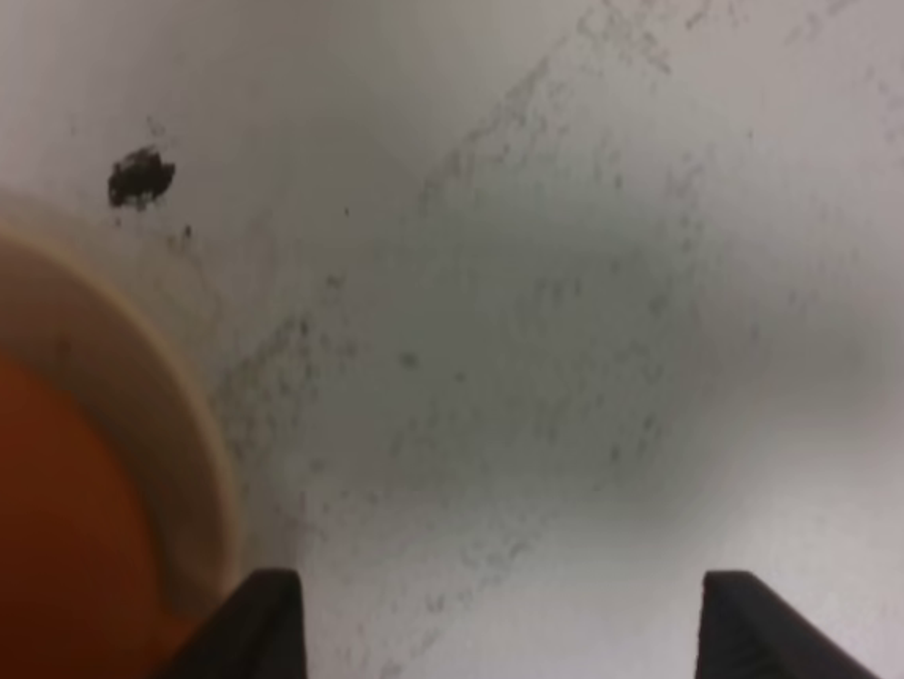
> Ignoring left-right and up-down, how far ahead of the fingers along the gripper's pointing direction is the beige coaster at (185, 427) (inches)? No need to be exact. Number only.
2
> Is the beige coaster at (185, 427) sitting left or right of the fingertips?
left
